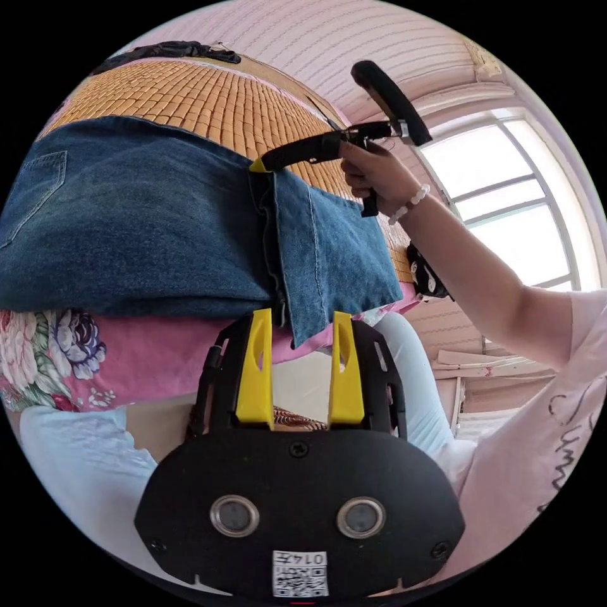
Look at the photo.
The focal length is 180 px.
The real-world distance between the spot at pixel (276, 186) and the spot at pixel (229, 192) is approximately 6 centimeters.
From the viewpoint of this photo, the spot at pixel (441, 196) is 119 centimeters away.
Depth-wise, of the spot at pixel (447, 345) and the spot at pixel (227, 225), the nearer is the spot at pixel (227, 225).
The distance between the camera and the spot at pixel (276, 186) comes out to 18 centimeters.
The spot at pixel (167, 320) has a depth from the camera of 12 centimeters.
